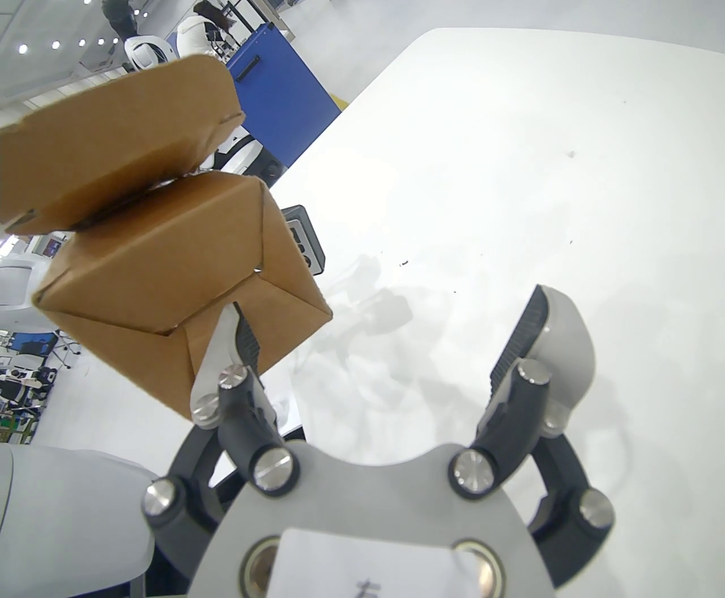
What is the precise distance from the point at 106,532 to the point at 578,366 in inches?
20.92

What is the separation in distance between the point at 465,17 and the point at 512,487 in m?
2.836

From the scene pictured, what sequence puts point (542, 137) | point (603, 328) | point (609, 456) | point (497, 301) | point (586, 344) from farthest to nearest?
point (542, 137)
point (497, 301)
point (603, 328)
point (609, 456)
point (586, 344)

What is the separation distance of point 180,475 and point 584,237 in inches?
12.11

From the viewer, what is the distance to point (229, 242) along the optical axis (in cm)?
12.2

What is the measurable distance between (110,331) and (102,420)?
3494 mm

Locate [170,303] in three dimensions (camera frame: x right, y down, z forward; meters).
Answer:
(-0.088, 0.007, 0.114)

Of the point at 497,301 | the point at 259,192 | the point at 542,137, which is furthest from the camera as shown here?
the point at 542,137

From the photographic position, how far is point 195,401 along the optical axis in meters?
0.080

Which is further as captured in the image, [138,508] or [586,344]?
[138,508]

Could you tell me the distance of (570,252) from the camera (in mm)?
239

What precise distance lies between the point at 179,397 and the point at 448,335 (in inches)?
8.66

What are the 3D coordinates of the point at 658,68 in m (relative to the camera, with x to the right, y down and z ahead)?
(0.308, -0.235, 0.261)

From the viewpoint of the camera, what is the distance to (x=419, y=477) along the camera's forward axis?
0.183ft

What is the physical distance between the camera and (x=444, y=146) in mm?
385

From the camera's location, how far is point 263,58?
3.806 feet

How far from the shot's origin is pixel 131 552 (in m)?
0.302

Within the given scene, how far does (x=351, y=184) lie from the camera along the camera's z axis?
18.40 inches

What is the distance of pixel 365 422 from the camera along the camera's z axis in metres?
0.274

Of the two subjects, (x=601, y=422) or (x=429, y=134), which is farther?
(x=429, y=134)

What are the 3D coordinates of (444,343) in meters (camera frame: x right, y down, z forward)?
(0.072, 0.055, 0.265)

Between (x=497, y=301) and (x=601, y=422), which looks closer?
(x=601, y=422)

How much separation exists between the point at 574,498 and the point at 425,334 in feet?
0.715
